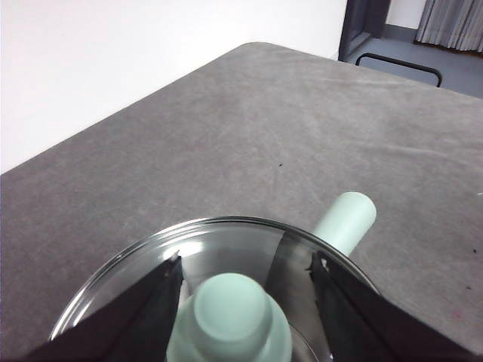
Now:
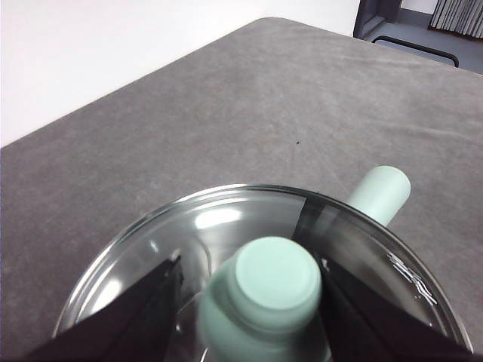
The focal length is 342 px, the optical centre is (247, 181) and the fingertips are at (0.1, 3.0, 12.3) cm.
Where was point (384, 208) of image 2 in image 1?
[349, 233]
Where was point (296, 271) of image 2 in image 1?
[247, 305]
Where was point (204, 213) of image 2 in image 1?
[180, 245]
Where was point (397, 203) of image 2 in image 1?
[361, 228]
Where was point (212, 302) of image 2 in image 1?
[175, 334]
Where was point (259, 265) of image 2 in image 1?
[214, 300]
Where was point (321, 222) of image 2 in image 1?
[292, 251]
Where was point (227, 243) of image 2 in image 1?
[203, 273]
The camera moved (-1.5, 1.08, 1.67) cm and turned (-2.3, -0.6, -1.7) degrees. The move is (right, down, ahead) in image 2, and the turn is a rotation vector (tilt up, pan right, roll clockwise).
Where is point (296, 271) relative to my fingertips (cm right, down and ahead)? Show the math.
Same point in image 1: (247, 305)
Lens distortion: small
With the camera's turn undone = (247, 305) rotated by (2.3, 0.6, 1.7) degrees = (247, 290)
Parallax in x = 247 - 296 = -49 px
Pixels from centre = 247 - 247 = 0 px
Depth = (focal length × move right - pixels from centre × move ahead) / parallax = (342 × (-1.5) - 0 × 1.67) / (-49) = (-513 - 0) / (-49) = -513 / (-49) = 10.5 cm
Right of the camera = (x - centre x) × depth / focal length = (296 - 247) × 10.5 / 342 = 1.5 cm
Down from the camera = (y - centre y) × depth / focal length = (271 - 181) × 10.5 / 342 = 2.8 cm
Offset = (right, down, depth) - fingertips = (1.5, 2.8, 10.5) - (0.1, 3.0, 12.3) = (1.4, -0.2, -1.8) cm
If I closed now, would that point be between the fingertips? yes
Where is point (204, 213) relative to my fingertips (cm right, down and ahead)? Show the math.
Same point in image 1: (180, 245)
Lens distortion: small
With the camera's turn undone = (180, 245) rotated by (2.3, 0.6, 1.7) degrees = (182, 229)
Parallax in x = 182 - 204 = -22 px
Pixels from centre = 182 - 247 = -65 px
Depth = (focal length × move right - pixels from centre × move ahead) / parallax = (342 × (-1.5) - (-65) × 1.67) / (-22) = (-513 - (-108.55)) / (-22) = -404.45 / (-22) = 18.4 cm
Right of the camera = (x - centre x) × depth / focal length = (204 - 247) × 18.4 / 342 = -2.3 cm
Down from the camera = (y - centre y) × depth / focal length = (213 - 181) × 18.4 / 342 = 1.7 cm
Offset = (right, down, depth) - fingertips = (-2.3, 1.7, 18.4) - (0.1, 3.0, 12.3) = (-2.4, -1.3, 6.1) cm
If I closed now, would that point be between the fingertips? no
